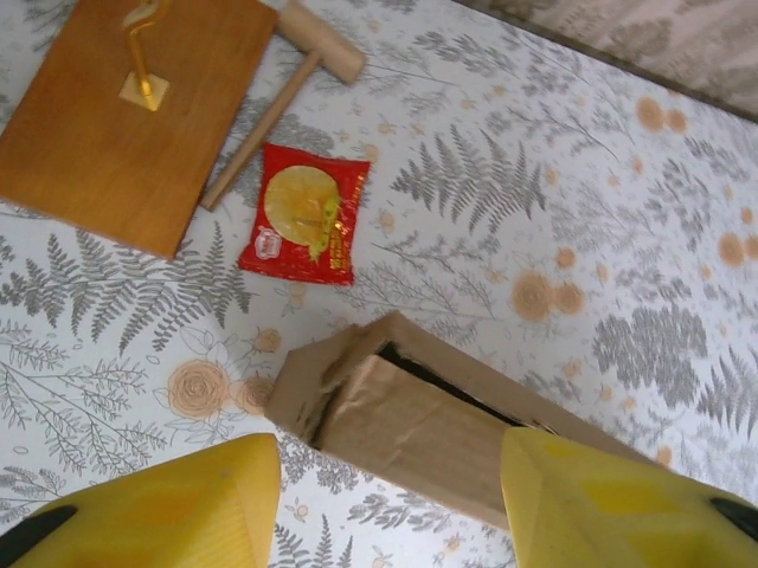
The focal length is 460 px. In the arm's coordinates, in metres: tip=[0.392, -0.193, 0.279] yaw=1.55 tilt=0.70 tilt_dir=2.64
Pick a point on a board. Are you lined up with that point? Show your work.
Board: pixel (119, 130)
Where the gripper would land if it went straight down: (257, 386)
Offset right in the image ~ -0.099 m
Offset up in the image ~ 0.173 m
Image right, in the arm's axes = (cos(yaw), sin(yaw)) = (cos(1.55), sin(1.55)) = (0.021, 1.000)
Image up, in the arm's axes = (-sin(yaw), cos(yaw)) = (-1.000, 0.021)
Move = offset right * image right + offset up * image up = -0.099 * (0.021, 1.000) + 0.173 * (-1.000, 0.021) = (-0.175, -0.095) m
New position = tip + move = (0.392, -0.193) + (-0.175, -0.095) = (0.217, -0.288) m
Distance to move = sqrt((-0.175)**2 + (-0.095)**2) = 0.199 m
Lined up (within 0.02 m)? 0.199 >= 0.02, so no
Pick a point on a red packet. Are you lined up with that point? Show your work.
Red packet: pixel (302, 213)
Where the gripper would land if it went straight down: (257, 386)
Offset right in the image ~ 0.027 m
Offset up in the image ~ 0.128 m
Image right, in the arm's axes = (cos(yaw), sin(yaw)) = (cos(1.55), sin(1.55)) = (0.021, 1.000)
Image up, in the arm's axes = (-sin(yaw), cos(yaw)) = (-1.000, 0.021)
Move = offset right * image right + offset up * image up = 0.027 * (0.021, 1.000) + 0.128 * (-1.000, 0.021) = (-0.127, 0.030) m
New position = tip + move = (0.392, -0.193) + (-0.127, 0.030) = (0.265, -0.163) m
Distance to move = sqrt((-0.127)**2 + 0.030**2) = 0.130 m
Lined up (within 0.02 m)? 0.130 >= 0.02, so no
